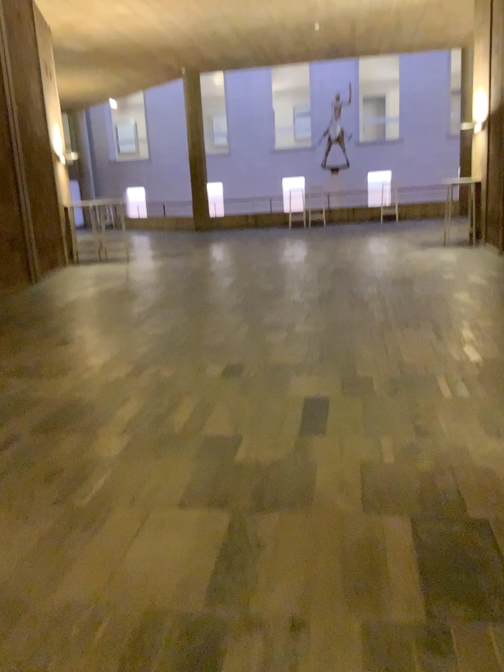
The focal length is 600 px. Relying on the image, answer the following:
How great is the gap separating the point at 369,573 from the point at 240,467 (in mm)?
961

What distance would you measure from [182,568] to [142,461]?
3.06 ft

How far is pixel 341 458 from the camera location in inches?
114

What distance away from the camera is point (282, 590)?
1989 mm

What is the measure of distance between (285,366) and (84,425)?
1537 millimetres

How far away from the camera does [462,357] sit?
4.31m

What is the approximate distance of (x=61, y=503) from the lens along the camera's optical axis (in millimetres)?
2635

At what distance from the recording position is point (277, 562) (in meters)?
2.14

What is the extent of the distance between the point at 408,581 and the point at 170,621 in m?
0.79

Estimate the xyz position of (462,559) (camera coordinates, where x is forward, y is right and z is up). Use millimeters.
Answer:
(2090, 728, -775)

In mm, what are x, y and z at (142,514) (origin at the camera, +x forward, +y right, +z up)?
(2513, -458, -750)

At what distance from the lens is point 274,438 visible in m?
3.17

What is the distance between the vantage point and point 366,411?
3.46 m

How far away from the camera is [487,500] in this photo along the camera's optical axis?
2.48 metres

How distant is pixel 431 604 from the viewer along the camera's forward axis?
1893mm

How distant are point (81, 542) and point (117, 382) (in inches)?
77.1

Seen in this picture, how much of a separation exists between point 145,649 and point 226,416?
1.79m

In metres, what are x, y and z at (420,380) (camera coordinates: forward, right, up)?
(3.92, 1.10, -0.29)
